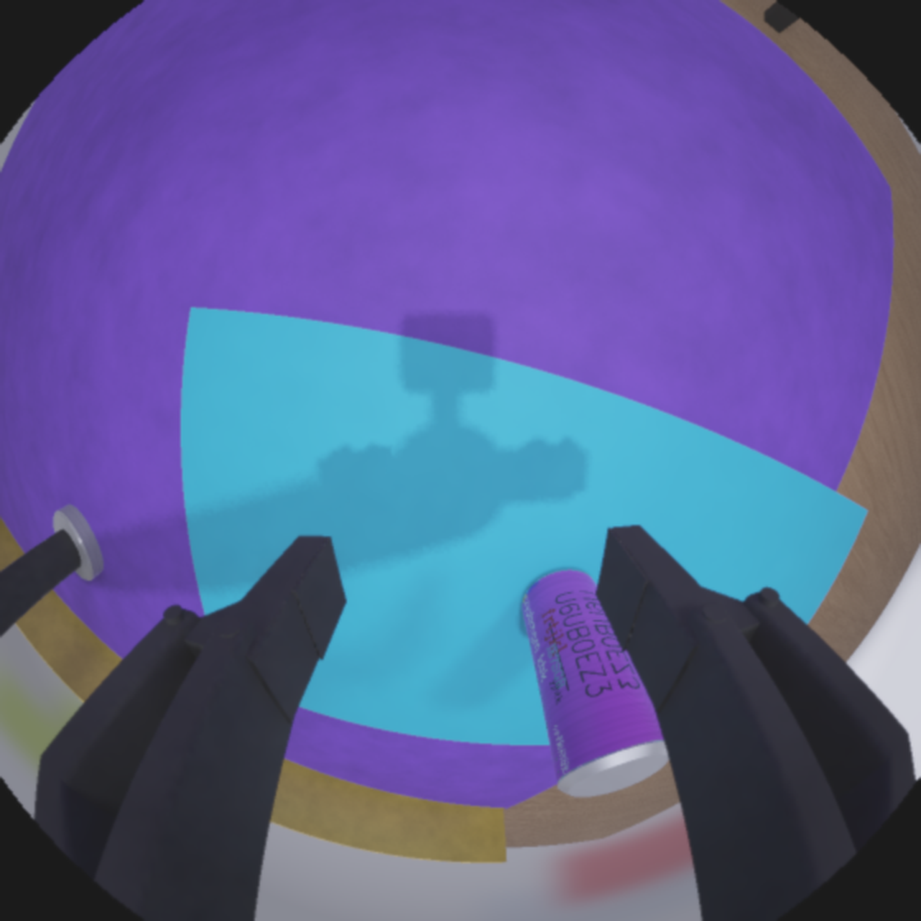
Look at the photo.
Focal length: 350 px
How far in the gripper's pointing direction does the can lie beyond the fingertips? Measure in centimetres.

1.3 cm.

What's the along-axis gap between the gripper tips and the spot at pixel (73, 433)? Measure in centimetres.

11.0 cm.

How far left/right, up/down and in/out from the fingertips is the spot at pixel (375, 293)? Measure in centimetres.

Left by 4.8 cm / up by 8.6 cm / forward by 11.1 cm.

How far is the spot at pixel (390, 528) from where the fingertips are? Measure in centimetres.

12.7 cm.

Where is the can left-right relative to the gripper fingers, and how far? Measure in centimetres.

Right by 5.3 cm.

